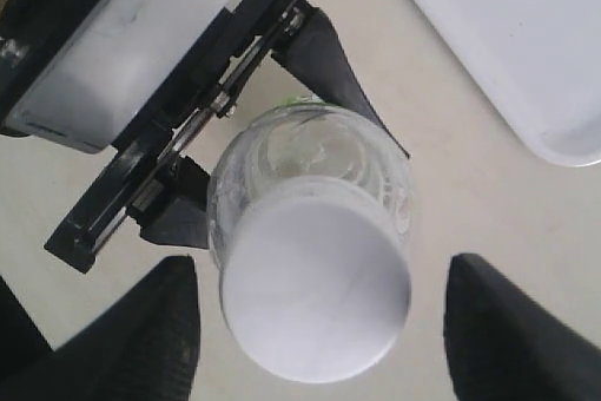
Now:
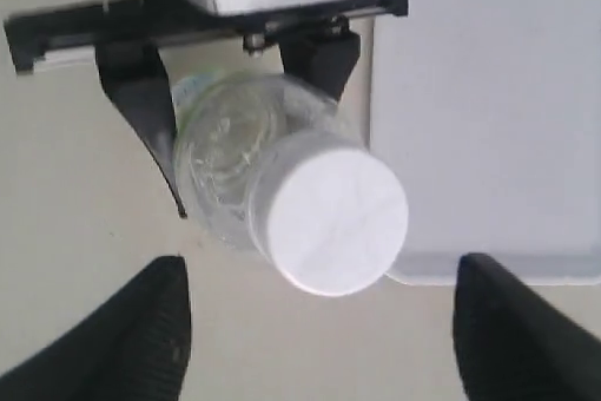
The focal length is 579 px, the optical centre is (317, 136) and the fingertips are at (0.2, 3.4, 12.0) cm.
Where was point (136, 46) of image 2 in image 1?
[151, 179]
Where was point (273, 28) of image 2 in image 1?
[227, 78]
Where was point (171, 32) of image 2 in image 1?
[165, 143]
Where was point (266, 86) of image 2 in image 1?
[245, 142]
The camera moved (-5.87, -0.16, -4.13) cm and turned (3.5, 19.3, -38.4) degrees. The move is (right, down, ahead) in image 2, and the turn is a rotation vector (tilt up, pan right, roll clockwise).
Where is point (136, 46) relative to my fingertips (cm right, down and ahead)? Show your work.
Same point in image 1: (151, 179)
Lens distortion: small
Corrected for the turn = (151, 179) rotated by (-3.5, -19.3, 38.4) degrees = (-78, 19)
Shift in x = -78 - 136 = -214 px
Pixels from centre = -78 - 317 = -395 px
Depth = (focal length * move right - pixels from centre * move ahead) / shift = (579 * (-5.87) - (-395) * (-4.13)) / (-214) = (-3398.73 - 1631.35) / (-214) = -5030.08 / (-214) = 23.5 cm
Right of the camera = (x - centre x) * depth / focal length = (136 - 317) * 23.5 / 579 = -7.3 cm
Down from the camera = (y - centre y) * depth / focal length = (46 - 136) * 23.5 / 579 = -3.7 cm
Offset = (right, down, depth) - fingertips = (-7.3, -3.7, 23.5) - (0.2, 3.4, 12.0) = (-7.5, -7.1, 11.5) cm
Would closing now pinch that exact spot? no
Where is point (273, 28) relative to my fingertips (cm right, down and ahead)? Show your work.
Same point in image 1: (227, 78)
Lens distortion: small
Corrected for the turn = (227, 78) rotated by (-3.5, -19.3, 38.4) degrees = (77, -7)
Shift in x = 77 - 273 = -196 px
Pixels from centre = 77 - 317 = -240 px
Depth = (focal length * move right - pixels from centre * move ahead) / shift = (579 * (-5.87) - (-240) * (-4.13)) / (-196) = (-3398.73 - 991.2) / (-196) = -4389.93 / (-196) = 22.4 cm
Right of the camera = (x - centre x) * depth / focal length = (273 - 317) * 22.4 / 579 = -1.7 cm
Down from the camera = (y - centre y) * depth / focal length = (28 - 136) * 22.4 / 579 = -4.2 cm
Offset = (right, down, depth) - fingertips = (-1.7, -4.2, 22.4) - (0.2, 3.4, 12.0) = (-1.9, -7.6, 10.4) cm
Would closing now pinch that exact spot? no
